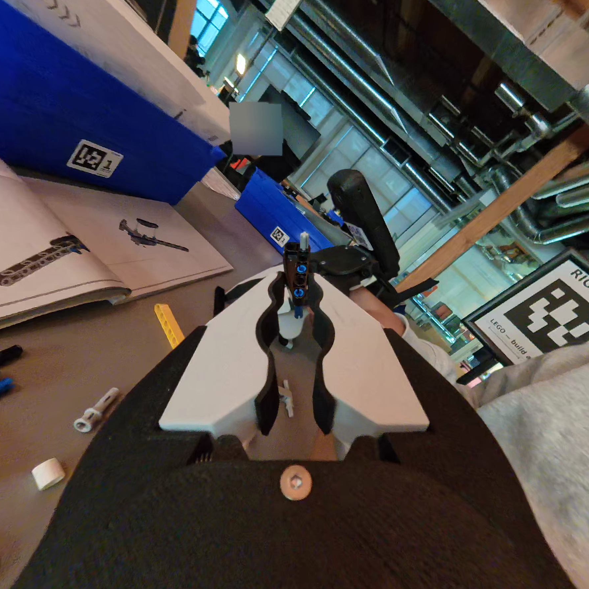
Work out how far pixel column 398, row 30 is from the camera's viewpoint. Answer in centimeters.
360.1 centimeters

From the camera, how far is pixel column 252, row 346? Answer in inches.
3.4 inches

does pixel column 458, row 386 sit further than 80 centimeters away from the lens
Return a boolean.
false

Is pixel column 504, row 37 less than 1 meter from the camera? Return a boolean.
false

